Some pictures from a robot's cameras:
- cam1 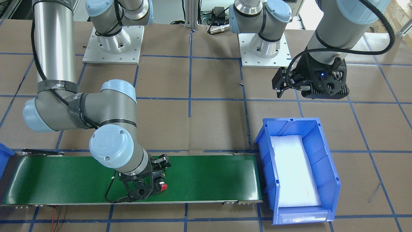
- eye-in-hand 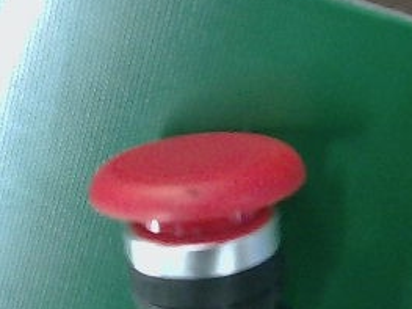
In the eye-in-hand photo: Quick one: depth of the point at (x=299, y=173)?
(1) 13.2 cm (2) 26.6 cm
(1) 13.2 cm
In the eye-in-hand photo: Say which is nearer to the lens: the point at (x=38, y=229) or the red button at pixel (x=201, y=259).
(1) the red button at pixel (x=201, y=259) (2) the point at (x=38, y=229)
(1) the red button at pixel (x=201, y=259)
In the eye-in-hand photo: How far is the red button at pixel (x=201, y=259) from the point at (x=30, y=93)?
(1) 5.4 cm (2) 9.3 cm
(1) 5.4 cm
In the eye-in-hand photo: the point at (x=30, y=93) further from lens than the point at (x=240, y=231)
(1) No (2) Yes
(2) Yes
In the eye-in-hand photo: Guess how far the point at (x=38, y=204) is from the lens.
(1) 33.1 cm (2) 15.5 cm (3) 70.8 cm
(2) 15.5 cm
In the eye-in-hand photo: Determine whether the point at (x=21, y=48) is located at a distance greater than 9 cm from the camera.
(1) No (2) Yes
(2) Yes
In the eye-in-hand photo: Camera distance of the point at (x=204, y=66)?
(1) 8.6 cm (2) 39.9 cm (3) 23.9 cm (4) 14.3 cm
(4) 14.3 cm
